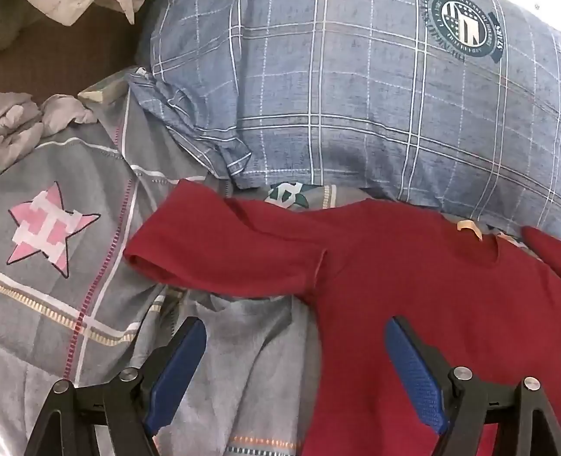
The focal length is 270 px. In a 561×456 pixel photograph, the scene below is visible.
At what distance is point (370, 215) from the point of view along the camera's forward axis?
0.324m

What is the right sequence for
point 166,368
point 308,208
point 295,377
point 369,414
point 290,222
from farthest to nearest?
1. point 308,208
2. point 290,222
3. point 295,377
4. point 369,414
5. point 166,368

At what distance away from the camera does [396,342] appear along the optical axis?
0.339 feet

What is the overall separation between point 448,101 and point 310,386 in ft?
1.357

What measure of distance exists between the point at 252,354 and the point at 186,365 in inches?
5.32

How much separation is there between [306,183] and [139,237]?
26.2 centimetres

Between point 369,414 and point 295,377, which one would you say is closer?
point 369,414

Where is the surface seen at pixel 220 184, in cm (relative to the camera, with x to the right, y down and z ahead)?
(-8.7, -6.4, 38.8)

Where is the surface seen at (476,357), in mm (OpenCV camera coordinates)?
(178, 115, 179)

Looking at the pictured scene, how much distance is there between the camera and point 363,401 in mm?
171

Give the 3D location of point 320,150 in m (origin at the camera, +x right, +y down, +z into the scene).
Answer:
(0.057, -0.115, 0.387)

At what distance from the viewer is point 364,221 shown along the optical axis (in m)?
0.310

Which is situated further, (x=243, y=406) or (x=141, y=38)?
(x=141, y=38)

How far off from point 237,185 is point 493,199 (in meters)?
0.432

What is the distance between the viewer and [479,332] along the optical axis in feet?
0.652

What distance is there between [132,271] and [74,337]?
9.0cm

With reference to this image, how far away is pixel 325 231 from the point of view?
0.300m

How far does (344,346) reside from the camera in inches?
8.15

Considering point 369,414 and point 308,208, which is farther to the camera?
point 308,208

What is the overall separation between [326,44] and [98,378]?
479 millimetres

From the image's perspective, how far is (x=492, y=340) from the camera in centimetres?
19.1

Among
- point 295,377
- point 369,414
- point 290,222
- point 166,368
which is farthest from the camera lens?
point 290,222

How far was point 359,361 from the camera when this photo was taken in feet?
0.640
